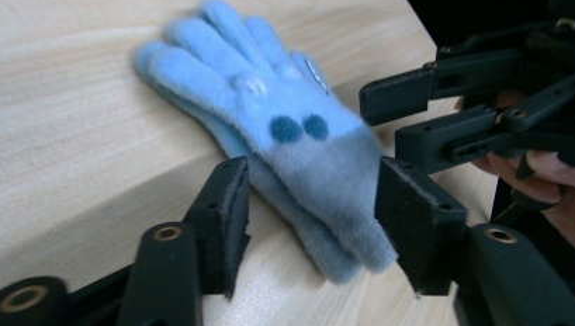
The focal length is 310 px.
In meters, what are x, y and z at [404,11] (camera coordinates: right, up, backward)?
(0.136, 0.176, -0.352)

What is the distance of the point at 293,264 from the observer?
0.409 feet

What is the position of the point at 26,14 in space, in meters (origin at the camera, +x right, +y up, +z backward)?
(-0.085, 0.048, -0.097)

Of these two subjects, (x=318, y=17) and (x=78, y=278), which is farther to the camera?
(x=318, y=17)

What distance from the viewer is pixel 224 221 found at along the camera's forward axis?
6.8 cm

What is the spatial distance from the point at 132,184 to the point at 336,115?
3.50 inches

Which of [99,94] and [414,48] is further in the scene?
[414,48]

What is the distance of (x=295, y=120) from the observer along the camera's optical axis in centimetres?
12.6

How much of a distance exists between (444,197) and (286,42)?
0.14 meters

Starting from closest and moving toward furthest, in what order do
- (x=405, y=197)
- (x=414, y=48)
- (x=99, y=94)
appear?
(x=405, y=197)
(x=99, y=94)
(x=414, y=48)

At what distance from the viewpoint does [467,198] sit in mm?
259

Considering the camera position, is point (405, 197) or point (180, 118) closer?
point (405, 197)

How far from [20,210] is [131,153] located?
0.107 ft

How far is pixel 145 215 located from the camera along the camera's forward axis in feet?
0.32

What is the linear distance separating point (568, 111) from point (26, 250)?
192 millimetres

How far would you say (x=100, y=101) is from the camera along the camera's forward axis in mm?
101

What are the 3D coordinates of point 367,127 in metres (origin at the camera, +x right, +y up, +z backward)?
(0.039, 0.018, -0.149)

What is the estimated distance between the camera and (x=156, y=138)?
109 mm

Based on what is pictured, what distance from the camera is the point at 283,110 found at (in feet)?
0.41

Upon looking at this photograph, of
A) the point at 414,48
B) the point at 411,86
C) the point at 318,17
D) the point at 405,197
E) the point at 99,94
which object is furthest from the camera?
the point at 414,48

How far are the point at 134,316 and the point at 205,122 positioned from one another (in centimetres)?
8.3

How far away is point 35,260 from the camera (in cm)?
7.7

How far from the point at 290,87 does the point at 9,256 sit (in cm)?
10.8
